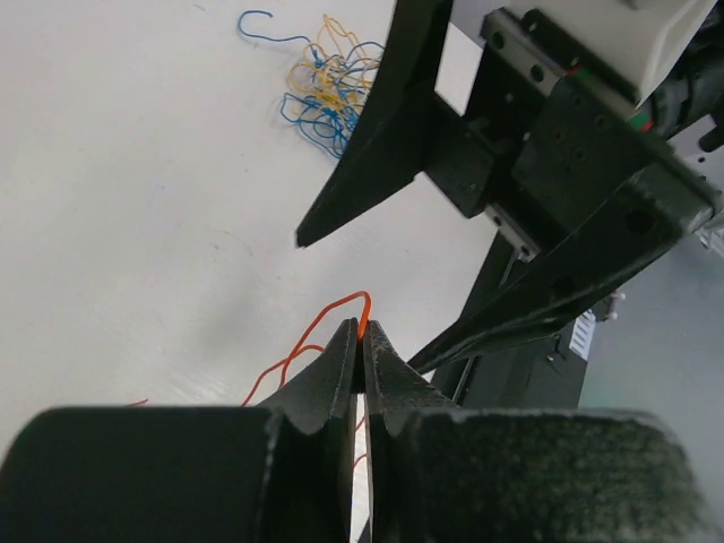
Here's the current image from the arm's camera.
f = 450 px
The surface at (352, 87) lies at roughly 516 mm from the camera.
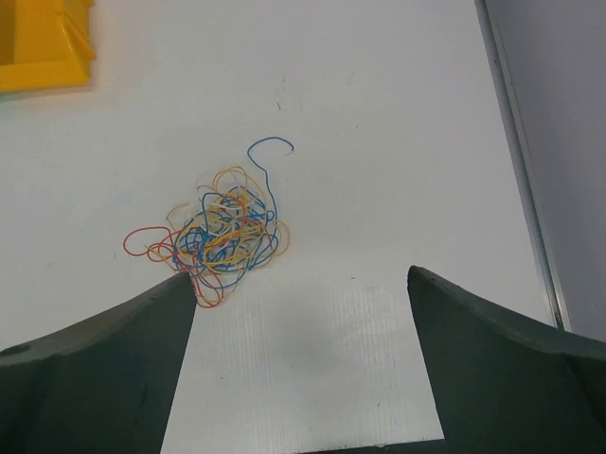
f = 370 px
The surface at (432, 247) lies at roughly 439 mm from the camera.
